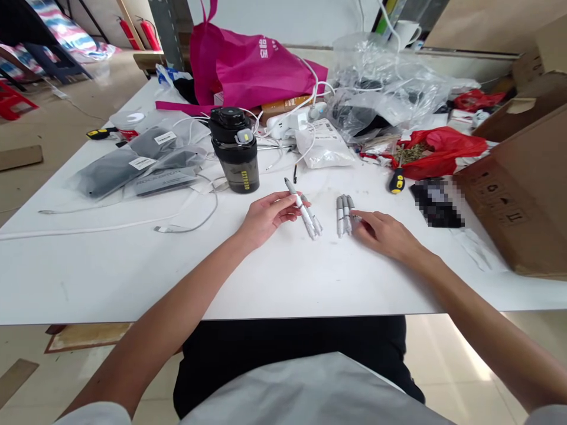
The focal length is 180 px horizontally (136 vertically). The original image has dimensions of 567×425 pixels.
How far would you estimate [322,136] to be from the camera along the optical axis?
535 millimetres

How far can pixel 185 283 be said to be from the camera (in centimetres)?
27.7

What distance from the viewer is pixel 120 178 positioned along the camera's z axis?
0.436 meters

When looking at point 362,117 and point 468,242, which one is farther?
point 362,117

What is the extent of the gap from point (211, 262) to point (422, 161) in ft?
1.907

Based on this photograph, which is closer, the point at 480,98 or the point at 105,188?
the point at 105,188

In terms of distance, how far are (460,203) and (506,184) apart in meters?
0.093

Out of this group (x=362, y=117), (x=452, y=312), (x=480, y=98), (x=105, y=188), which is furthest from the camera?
(x=480, y=98)

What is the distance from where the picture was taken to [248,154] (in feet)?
1.166

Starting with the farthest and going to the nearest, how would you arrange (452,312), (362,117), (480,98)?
(480,98)
(362,117)
(452,312)

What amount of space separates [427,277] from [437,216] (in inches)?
9.31

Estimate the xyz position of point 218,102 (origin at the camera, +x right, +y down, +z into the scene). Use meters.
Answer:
(-0.203, -0.453, 0.579)

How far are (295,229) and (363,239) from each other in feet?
0.471

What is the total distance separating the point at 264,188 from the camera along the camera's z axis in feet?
1.589

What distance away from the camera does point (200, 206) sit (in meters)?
0.429

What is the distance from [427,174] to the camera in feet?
1.697

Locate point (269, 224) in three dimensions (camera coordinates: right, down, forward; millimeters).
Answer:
(-24, 27, 313)

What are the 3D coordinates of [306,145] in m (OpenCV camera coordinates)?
(0.064, -0.248, 0.526)

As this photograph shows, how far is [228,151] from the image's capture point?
34.4 centimetres

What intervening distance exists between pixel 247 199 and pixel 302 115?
14.05 inches

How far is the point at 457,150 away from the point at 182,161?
665 millimetres

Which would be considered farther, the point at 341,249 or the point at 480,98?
the point at 480,98

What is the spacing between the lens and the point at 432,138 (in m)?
0.566
